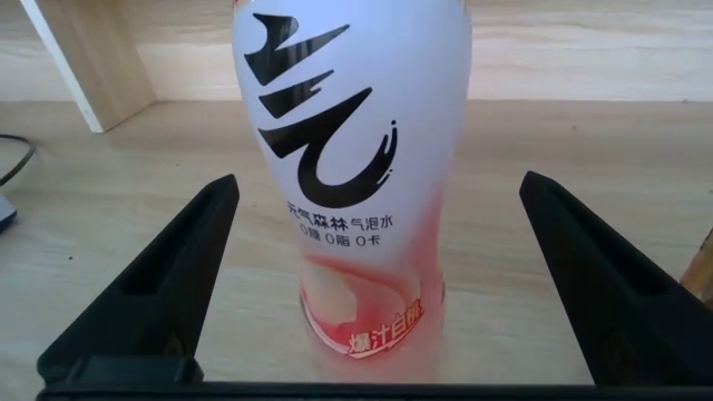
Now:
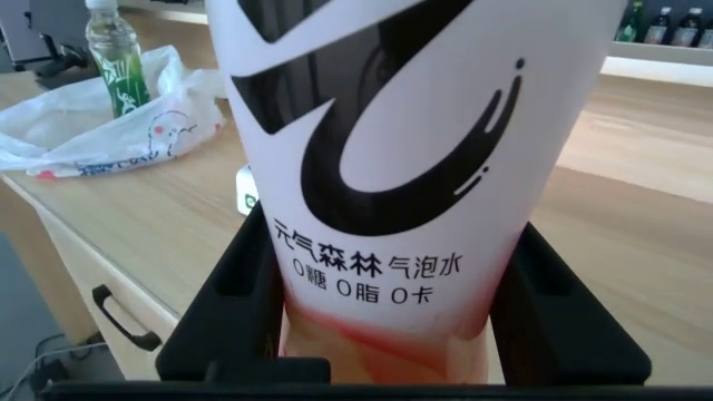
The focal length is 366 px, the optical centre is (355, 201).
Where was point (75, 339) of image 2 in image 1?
out of view
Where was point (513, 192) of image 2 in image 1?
moved
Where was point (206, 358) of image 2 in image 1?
on the gripper
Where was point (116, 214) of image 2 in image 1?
out of view
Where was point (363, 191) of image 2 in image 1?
moved
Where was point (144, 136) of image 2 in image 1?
out of view
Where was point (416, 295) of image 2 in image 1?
moved
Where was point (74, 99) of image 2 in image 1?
out of view
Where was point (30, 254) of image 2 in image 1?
out of view
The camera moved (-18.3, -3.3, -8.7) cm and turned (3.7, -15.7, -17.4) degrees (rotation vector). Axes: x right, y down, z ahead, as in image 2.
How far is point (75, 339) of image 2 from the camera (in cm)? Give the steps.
In image 1: out of view, so can't triangulate
Depth ≈ 140.8 cm
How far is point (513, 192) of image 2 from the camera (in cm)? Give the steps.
In image 1: it moved, so can't triangulate
Depth ≈ 6.4 cm
